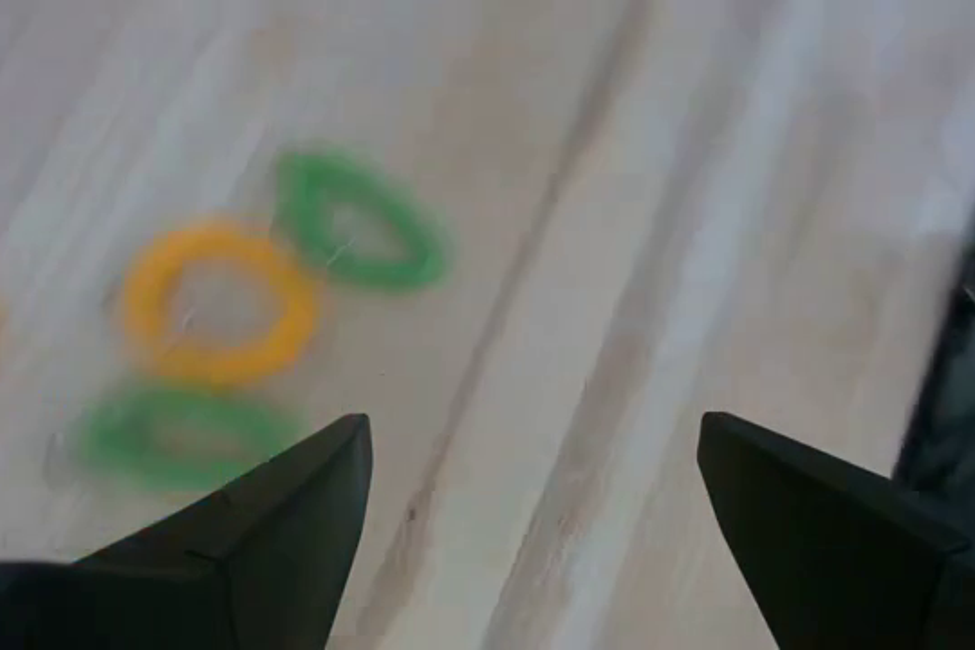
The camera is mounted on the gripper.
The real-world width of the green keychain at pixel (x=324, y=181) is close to 36 millimeters.
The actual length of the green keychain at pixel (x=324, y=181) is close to 59 millimeters.
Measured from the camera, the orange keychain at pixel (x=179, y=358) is 167 millimeters away.
